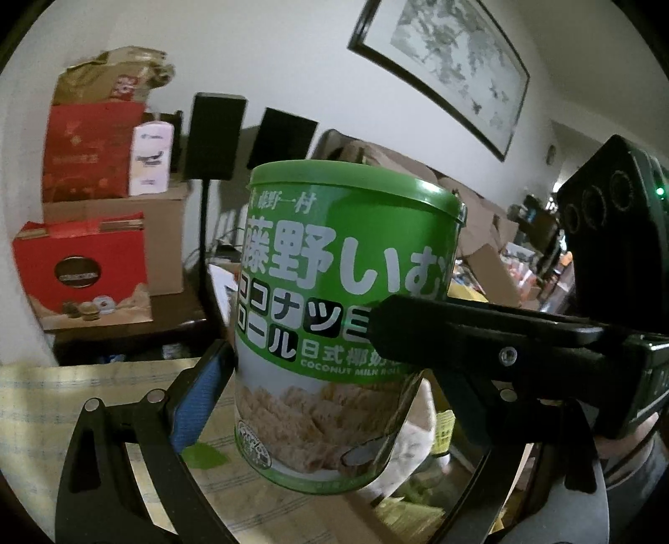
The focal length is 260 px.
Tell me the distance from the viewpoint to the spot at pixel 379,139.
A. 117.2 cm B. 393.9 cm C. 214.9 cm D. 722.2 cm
A
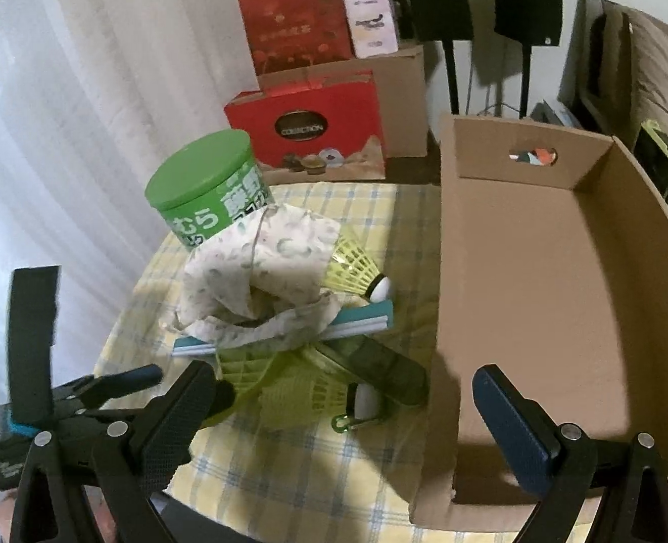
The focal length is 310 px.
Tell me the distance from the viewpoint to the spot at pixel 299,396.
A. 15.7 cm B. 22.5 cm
B
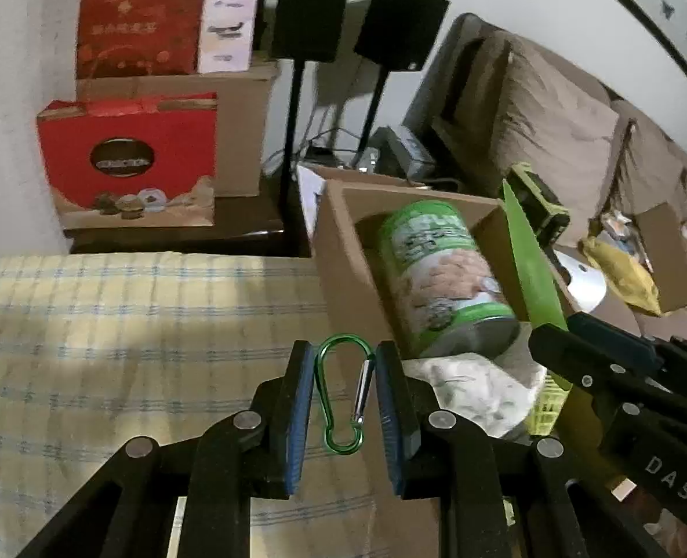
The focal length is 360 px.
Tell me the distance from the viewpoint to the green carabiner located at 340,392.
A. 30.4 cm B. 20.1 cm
A
